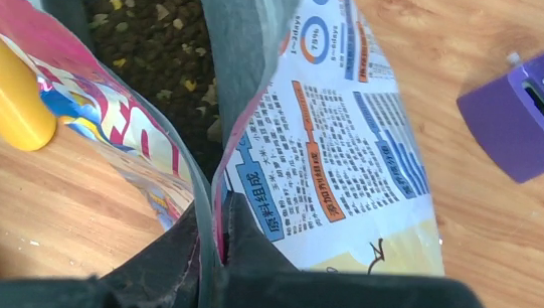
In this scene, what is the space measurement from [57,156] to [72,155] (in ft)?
0.046

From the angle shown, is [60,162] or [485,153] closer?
[60,162]

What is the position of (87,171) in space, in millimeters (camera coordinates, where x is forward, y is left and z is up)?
(379, 168, -16)

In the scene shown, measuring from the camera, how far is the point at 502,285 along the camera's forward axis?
381 mm

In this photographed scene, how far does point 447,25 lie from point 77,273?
41.4 cm

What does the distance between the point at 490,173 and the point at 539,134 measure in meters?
0.064

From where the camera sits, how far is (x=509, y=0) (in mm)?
443

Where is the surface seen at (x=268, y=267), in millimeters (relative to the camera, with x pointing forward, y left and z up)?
(84, 1, -22)

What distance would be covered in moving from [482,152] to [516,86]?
0.249 ft

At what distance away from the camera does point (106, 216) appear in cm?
37.1

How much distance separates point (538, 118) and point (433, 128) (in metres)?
0.084

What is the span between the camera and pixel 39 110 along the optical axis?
374 mm

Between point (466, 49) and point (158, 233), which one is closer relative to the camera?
point (158, 233)

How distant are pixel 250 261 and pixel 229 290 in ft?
0.181

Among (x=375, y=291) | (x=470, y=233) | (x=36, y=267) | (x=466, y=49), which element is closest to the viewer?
(x=375, y=291)

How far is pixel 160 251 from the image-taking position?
0.092m

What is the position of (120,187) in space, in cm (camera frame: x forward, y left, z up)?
(37.7, 13.7, -3.0)

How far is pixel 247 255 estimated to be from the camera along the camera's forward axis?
0.091 m

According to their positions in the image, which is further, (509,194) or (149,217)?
(509,194)

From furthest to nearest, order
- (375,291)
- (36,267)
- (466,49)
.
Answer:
(466,49) → (36,267) → (375,291)

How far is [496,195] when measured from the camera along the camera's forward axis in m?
0.398

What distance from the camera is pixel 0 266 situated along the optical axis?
1.168ft

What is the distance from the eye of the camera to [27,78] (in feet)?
1.238
